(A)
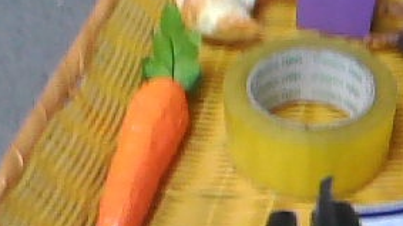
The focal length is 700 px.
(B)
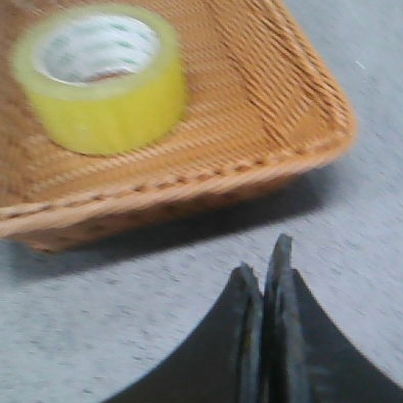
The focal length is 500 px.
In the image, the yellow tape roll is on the left.
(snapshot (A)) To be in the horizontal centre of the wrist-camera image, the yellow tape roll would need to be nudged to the left.
